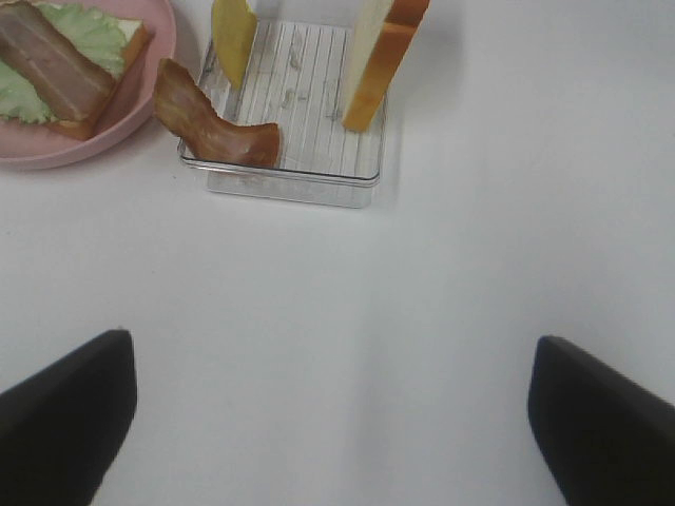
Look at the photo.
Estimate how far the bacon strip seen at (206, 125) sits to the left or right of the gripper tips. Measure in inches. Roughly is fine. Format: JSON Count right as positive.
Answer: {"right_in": -3}
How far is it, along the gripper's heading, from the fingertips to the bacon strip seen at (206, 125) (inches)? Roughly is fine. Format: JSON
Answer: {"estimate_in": 10}
